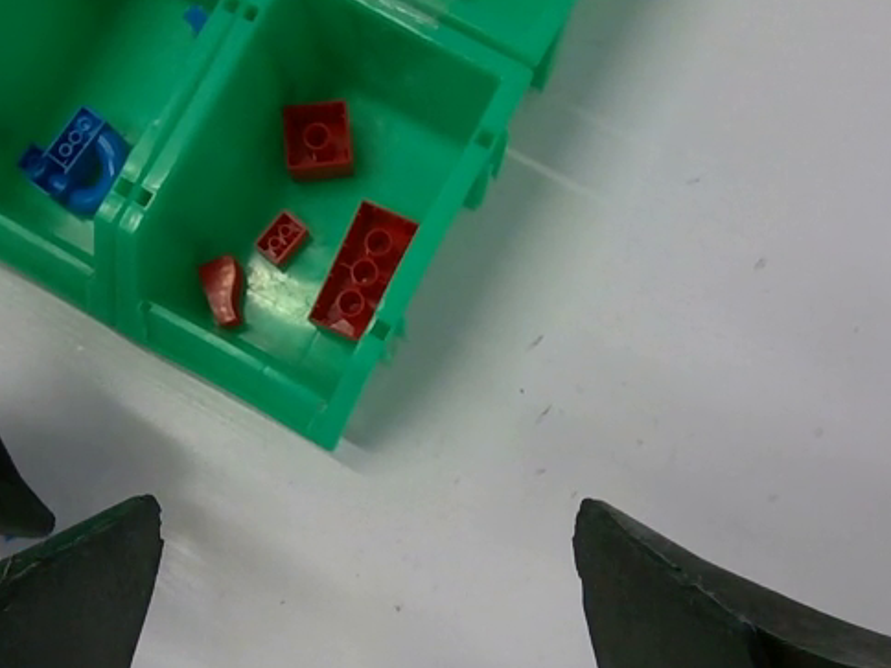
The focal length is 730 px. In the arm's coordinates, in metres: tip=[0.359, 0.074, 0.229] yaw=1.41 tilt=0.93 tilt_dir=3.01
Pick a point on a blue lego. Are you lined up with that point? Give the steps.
Blue lego: at (74, 157)
Where the gripper would land if it went straight down: (402, 486)
Error right in the image ≈ -0.165 m
Error up in the image ≈ 0.165 m
Image right, in the arm's axes = (cos(yaw), sin(yaw)) = (cos(1.41), sin(1.41)) = (0.160, 0.987)
Image up, in the arm's axes = (-sin(yaw), cos(yaw)) = (-0.987, 0.160)
Move = error right × image right + error up × image up = -0.165 × (0.160, 0.987) + 0.165 × (-0.987, 0.160) = (-0.189, -0.136) m
Goal = tip + move = (0.359, 0.074) + (-0.189, -0.136) = (0.170, -0.062) m
Distance to move = √((-0.189)² + (-0.136)²) = 0.233 m
Lined up (within 0.02 m)? 0.233 ≥ 0.02, so no
